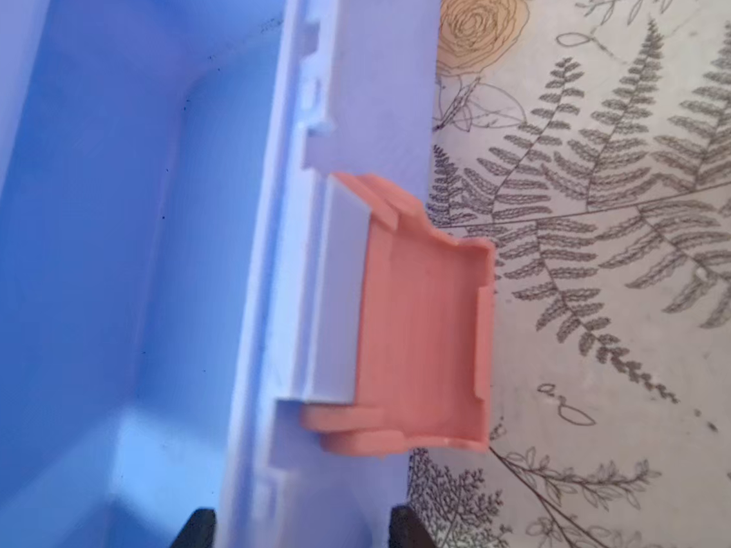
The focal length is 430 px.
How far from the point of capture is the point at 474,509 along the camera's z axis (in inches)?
5.09

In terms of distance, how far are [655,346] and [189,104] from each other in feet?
0.621

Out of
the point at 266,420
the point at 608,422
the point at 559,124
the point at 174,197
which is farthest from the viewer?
the point at 174,197

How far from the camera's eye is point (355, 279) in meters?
0.077

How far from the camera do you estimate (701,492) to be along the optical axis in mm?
115

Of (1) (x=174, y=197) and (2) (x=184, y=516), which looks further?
(1) (x=174, y=197)

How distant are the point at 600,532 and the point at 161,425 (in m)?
0.143

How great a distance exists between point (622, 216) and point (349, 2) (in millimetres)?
94

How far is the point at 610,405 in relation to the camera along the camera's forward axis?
4.92 inches

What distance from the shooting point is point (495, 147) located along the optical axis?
15.3cm

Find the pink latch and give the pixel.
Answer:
(421, 324)

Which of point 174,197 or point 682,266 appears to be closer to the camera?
point 682,266

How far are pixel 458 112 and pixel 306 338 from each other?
118 mm

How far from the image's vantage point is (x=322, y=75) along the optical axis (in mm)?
82

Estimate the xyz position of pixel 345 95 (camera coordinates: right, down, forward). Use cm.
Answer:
(-0.5, -3.5, 9.1)

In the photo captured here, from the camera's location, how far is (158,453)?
154mm

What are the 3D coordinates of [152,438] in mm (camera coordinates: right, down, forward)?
(-84, 60, 157)

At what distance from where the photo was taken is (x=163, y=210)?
0.590 feet
